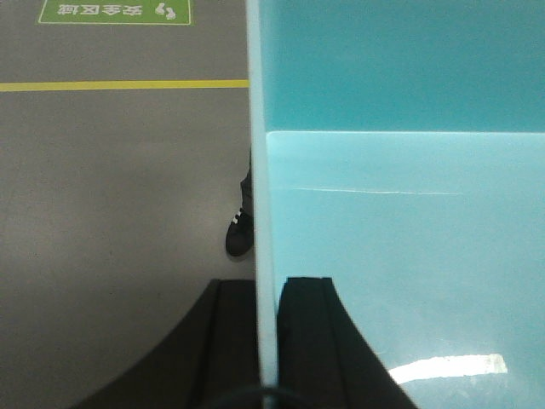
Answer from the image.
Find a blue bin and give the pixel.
column 400, row 256
